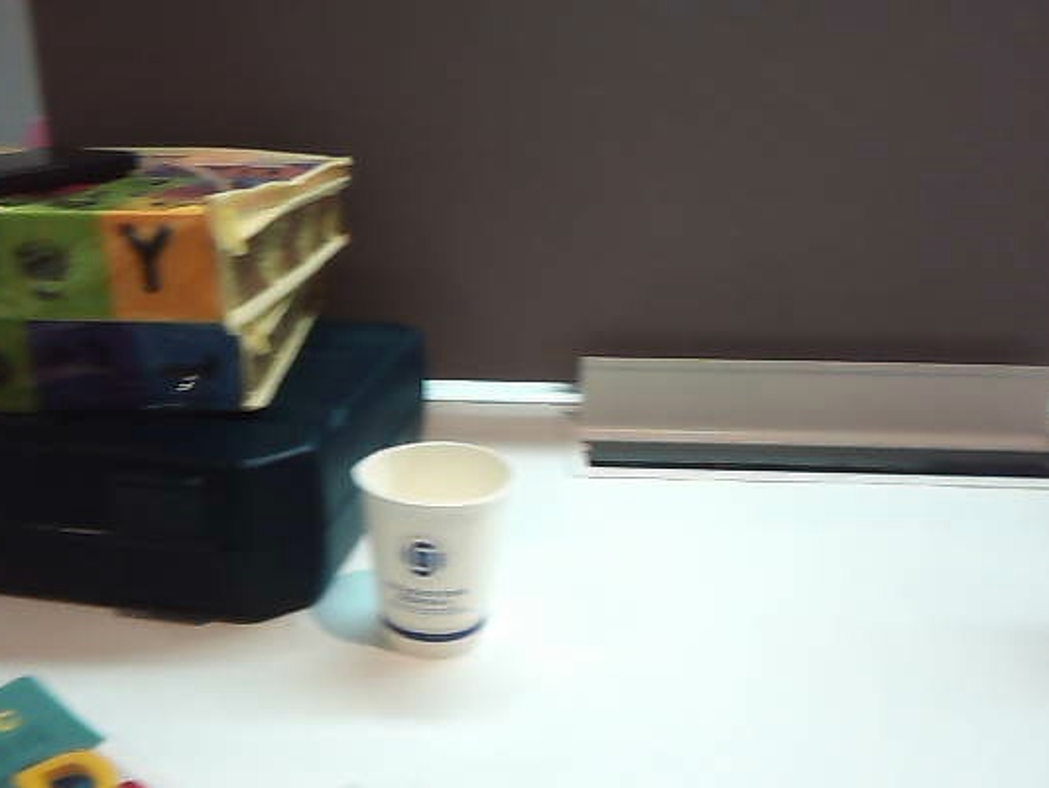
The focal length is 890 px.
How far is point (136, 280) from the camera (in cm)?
41.4
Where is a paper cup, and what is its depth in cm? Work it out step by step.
Pixel: (435, 572)
Edges: (425, 442), (468, 647)
Span in the image = sqrt((468 - 425)^2 + (647 - 442)^2) = 209 px
True span ≈ 10.1 cm
Depth = focal length * true span / span in the image = 890 * 10.1 / 209 = 43.0 cm
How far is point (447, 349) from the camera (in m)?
0.733
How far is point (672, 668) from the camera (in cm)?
41.7
